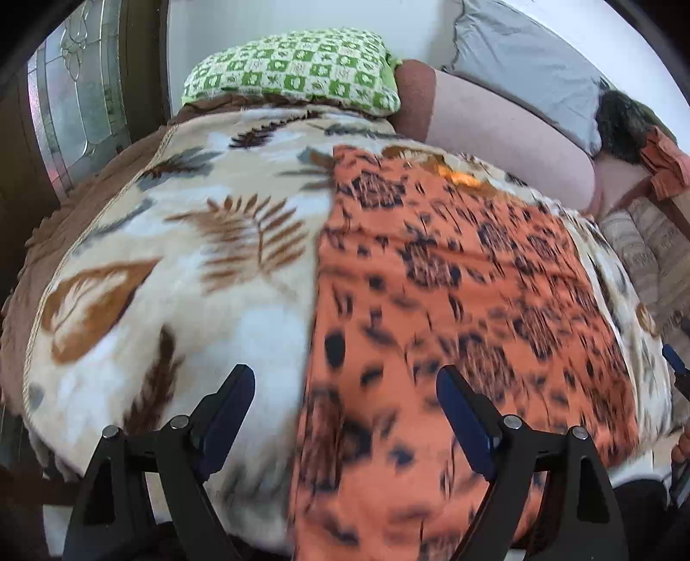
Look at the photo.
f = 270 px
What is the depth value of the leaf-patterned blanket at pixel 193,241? about 0.234 m
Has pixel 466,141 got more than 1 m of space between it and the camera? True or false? false
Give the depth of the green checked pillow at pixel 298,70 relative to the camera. about 0.407 m
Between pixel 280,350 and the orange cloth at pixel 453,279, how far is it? about 0.186 m
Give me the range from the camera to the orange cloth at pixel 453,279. about 0.259 m
